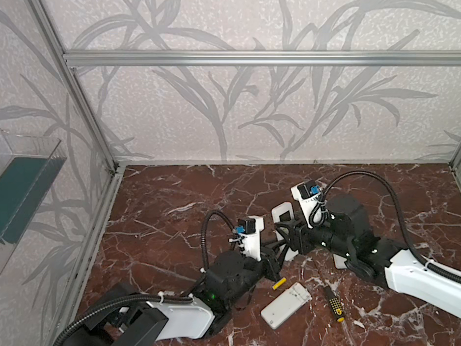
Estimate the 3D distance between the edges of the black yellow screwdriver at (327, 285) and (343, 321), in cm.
9.9
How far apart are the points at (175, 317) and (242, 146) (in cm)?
77.5
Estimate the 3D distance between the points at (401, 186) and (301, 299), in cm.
53.2
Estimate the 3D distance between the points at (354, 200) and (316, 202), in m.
0.09
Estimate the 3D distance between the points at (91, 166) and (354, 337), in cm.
94.1
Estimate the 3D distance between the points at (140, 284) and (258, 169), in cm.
52.8
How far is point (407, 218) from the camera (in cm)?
110.5
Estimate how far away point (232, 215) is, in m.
1.11
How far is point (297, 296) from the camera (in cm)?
92.6
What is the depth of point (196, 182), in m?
1.21
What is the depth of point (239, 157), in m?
1.27
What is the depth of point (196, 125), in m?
1.17
